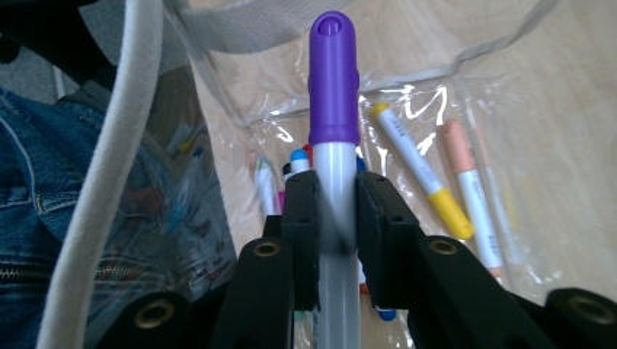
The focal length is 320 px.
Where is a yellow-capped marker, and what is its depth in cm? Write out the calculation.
Pixel: (443, 199)
Opposite edges: (376, 103), (468, 238)
Apparent span = sqrt((468 - 376)**2 + (238 - 103)**2) = 163 px
True span ~ 13.5 cm
Depth = focal length * true span / apparent span = 320 * 13.5 / 163 = 26.5 cm
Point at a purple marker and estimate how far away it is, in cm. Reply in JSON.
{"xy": [332, 77], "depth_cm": 9.4}
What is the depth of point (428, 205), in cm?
27.4
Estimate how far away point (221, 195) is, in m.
0.278
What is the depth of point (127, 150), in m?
0.078
